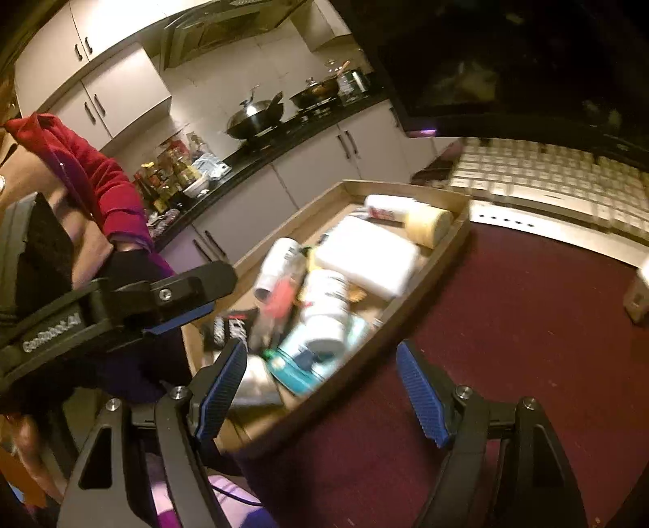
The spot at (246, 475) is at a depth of 144 mm.
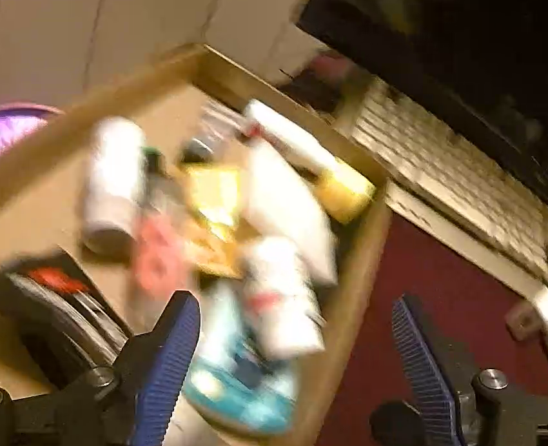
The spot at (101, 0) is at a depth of 941 mm.
